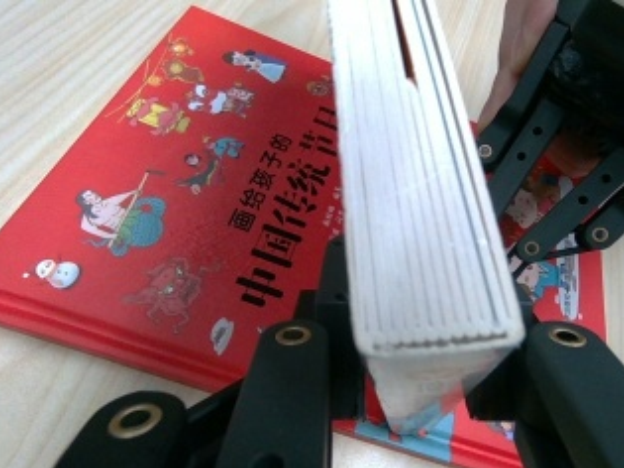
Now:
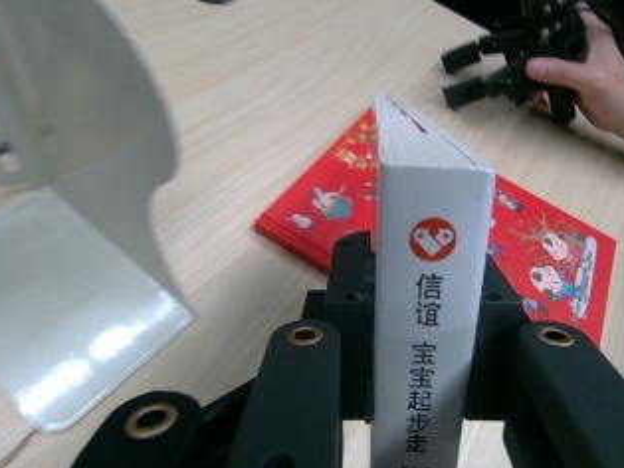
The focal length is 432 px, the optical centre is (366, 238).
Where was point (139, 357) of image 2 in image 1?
out of view
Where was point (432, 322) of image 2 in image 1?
moved
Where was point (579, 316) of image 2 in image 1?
[572, 319]
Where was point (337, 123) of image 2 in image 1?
[134, 48]
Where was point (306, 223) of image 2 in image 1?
[66, 274]
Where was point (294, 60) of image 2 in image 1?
out of view
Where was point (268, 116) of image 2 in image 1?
out of view
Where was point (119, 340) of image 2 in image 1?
out of view
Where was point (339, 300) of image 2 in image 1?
on the gripper
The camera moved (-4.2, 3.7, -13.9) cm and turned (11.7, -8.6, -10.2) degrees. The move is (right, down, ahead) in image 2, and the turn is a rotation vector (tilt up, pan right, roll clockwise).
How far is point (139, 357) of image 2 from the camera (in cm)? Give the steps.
Match in image 1: out of view, so can't triangulate
Depth by eye ≈ 22.8 cm
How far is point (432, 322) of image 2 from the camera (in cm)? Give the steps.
Match in image 1: it moved, so can't triangulate
Depth by eye ≈ 7.3 cm
